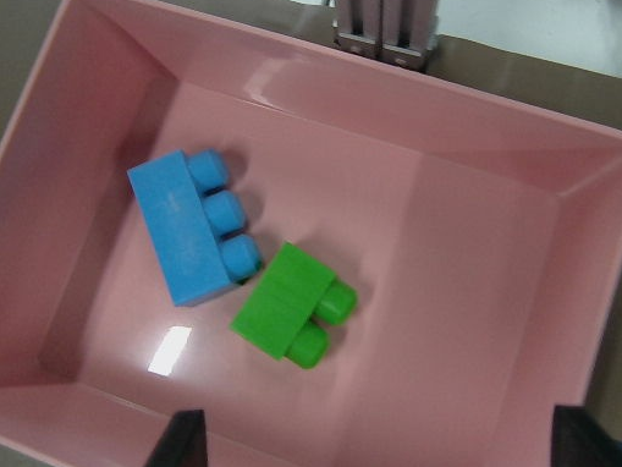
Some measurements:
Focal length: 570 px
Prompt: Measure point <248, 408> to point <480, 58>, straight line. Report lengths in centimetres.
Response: roughly 28.7 centimetres

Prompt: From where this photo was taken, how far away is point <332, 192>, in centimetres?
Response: roughly 38.9 centimetres

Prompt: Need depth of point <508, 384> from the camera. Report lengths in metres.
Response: roughly 0.353 metres

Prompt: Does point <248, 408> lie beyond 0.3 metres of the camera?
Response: yes

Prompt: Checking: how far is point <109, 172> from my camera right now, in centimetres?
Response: roughly 40.8 centimetres

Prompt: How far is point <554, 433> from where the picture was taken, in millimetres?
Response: roughly 142 millimetres

